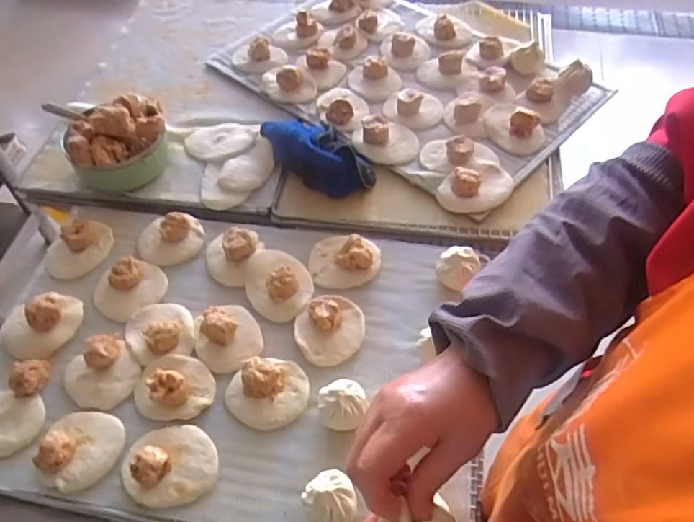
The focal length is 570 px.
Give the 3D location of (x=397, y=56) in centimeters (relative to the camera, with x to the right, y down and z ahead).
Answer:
(9.0, -36.6, 102.6)

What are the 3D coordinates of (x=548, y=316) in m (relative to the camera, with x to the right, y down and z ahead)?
(0.130, 0.035, 0.368)

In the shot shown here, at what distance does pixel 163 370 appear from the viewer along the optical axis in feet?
2.152

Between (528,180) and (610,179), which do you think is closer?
(610,179)

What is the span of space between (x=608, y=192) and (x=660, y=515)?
9.36 inches

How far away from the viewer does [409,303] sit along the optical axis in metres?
0.723

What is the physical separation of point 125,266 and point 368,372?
34.7 cm

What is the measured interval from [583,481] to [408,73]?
847 millimetres

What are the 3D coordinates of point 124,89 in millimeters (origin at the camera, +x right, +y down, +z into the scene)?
(-404, -312, 1040)

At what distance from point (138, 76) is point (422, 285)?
0.664m

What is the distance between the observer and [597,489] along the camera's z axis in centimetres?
28.1

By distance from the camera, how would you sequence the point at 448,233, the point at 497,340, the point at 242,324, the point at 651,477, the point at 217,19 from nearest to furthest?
the point at 651,477 < the point at 497,340 < the point at 242,324 < the point at 448,233 < the point at 217,19

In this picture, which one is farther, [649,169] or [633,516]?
[649,169]

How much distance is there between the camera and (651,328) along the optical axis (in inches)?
12.63

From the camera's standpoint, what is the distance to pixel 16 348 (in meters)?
0.689

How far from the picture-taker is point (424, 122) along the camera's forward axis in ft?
3.021

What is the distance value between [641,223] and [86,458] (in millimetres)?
581

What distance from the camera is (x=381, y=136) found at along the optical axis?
2.866ft

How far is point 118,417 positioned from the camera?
0.646 metres

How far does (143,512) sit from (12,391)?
225mm

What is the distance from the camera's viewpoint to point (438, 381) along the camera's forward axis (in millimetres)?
369

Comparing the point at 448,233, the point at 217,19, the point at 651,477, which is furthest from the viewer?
the point at 217,19
